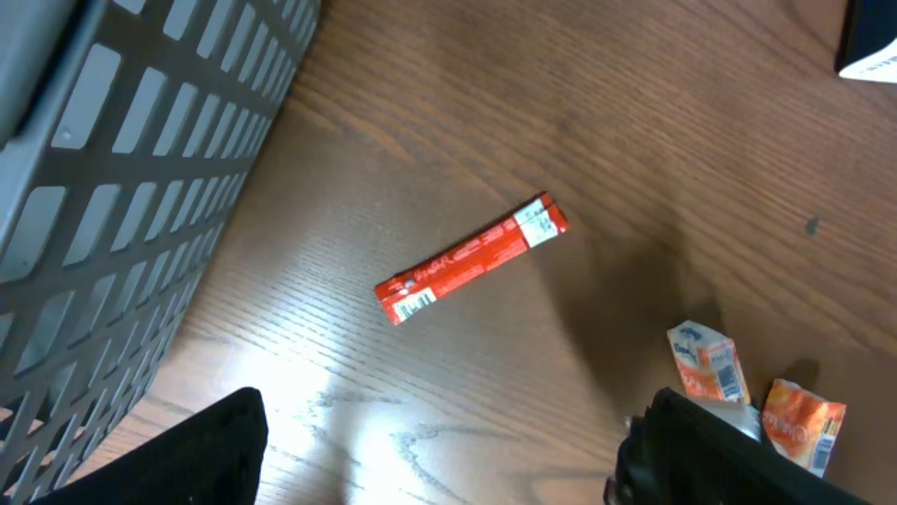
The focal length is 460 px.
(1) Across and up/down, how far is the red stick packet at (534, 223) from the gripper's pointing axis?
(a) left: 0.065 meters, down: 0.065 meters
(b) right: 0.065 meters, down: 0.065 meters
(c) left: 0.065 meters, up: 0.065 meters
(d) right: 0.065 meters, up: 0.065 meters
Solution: b
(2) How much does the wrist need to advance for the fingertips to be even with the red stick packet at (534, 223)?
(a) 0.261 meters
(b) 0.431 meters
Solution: a
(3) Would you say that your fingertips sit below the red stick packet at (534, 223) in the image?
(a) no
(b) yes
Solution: b
